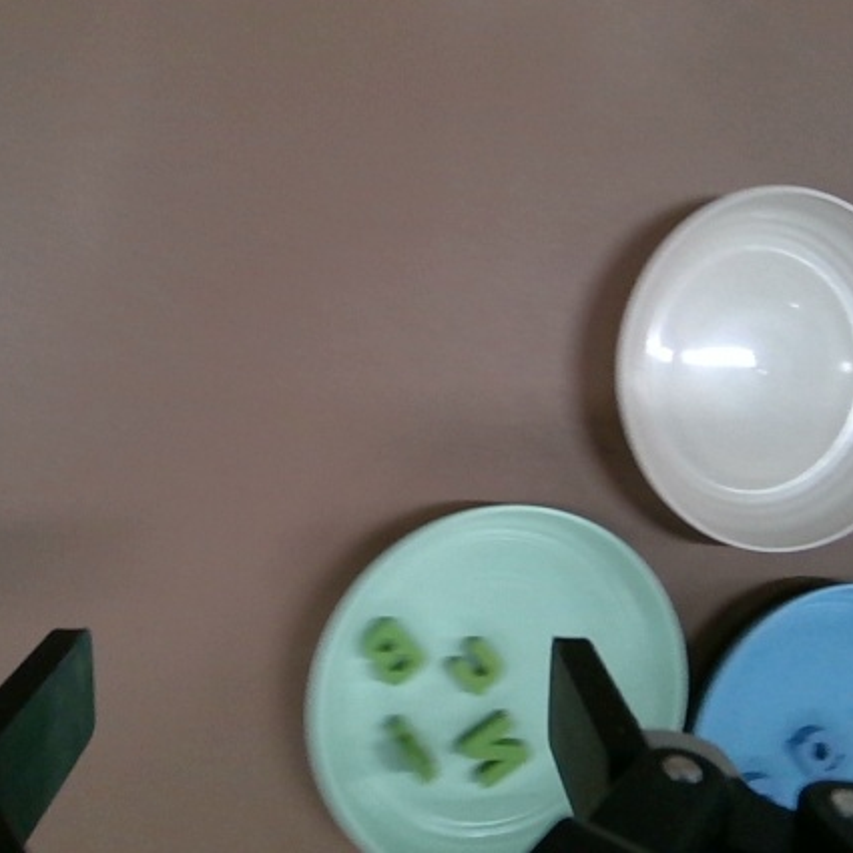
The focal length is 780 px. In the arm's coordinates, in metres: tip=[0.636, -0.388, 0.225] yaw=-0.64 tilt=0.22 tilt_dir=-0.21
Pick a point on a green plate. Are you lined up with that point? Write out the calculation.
Green plate: pixel (514, 577)
Where the gripper would land: (260, 508)
Error right in the image ~ 0.132 m
Error up in the image ~ -0.042 m
Image right, in the arm's axes = (cos(yaw), sin(yaw)) = (cos(-0.64), sin(-0.64)) = (0.802, -0.597)
Image up, in the arm's axes = (-sin(yaw), cos(yaw)) = (0.597, 0.802)
Move = error right * image right + error up * image up = 0.132 * (0.802, -0.597) + (-0.042) * (0.597, 0.802) = (0.081, -0.112) m
Target = tip + move = (0.636, -0.388) + (0.081, -0.112) = (0.717, -0.500) m
Length of the move = sqrt(0.081**2 + (-0.112)**2) = 0.138 m
Lined up (within 0.02 m)? 0.138 >= 0.02, so no
